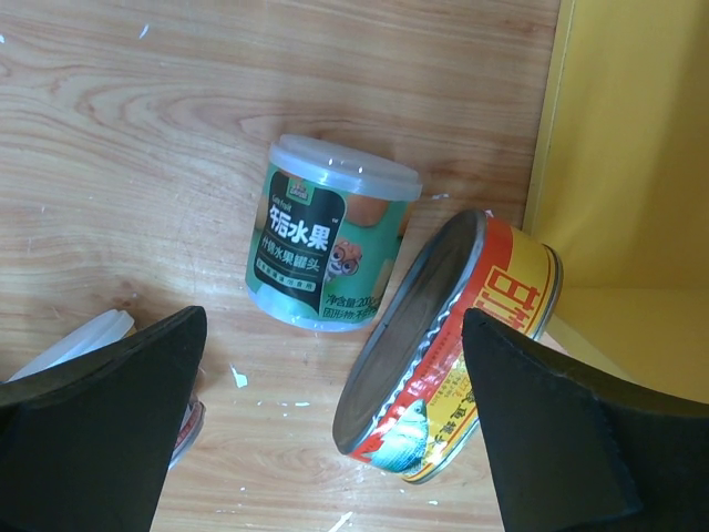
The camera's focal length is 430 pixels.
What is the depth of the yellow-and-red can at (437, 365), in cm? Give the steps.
Real span ≈ 13.2 cm
Edges: (378, 467), (517, 230)
Apparent span = √((517 − 378)² + (467 − 230)²) = 275 px
Depth = focal length × real span / apparent span = 430 × 13.2 / 275 = 20.6 cm
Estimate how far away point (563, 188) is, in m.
0.225
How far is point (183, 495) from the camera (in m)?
0.289
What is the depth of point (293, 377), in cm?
26.5
